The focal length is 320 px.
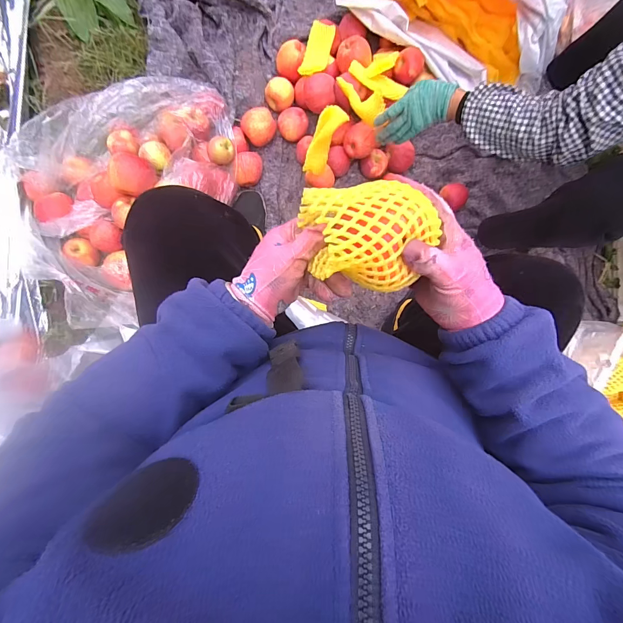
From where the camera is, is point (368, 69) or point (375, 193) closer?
point (375, 193)

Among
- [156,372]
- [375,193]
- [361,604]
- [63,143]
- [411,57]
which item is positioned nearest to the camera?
[361,604]

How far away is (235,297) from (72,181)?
759 mm

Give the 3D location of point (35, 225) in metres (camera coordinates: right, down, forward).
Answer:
(-0.662, -0.206, 0.769)

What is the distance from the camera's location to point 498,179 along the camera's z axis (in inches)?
34.54

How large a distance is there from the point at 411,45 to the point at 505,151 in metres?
0.429

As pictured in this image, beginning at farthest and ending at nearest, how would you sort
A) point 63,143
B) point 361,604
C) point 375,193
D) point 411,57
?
point 411,57 > point 63,143 > point 375,193 > point 361,604

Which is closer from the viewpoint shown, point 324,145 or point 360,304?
point 324,145

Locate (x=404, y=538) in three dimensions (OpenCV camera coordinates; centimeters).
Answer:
(4.1, 10.0, 14.1)

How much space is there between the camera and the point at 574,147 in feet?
1.675

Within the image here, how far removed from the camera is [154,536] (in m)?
0.137

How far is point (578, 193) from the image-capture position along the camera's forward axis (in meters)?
0.551

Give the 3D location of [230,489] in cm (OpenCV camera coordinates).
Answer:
(-4.0, 8.7, 15.8)

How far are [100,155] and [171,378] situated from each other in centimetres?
73.5

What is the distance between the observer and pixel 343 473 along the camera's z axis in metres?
0.163

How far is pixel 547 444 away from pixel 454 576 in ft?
0.657

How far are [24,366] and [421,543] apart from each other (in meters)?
0.990

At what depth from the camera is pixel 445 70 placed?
81.6cm

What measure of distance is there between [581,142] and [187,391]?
2.170 feet

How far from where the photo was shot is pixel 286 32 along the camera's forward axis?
0.846 m

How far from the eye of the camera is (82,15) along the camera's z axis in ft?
2.706

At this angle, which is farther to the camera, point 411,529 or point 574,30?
point 574,30

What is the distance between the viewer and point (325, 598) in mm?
127
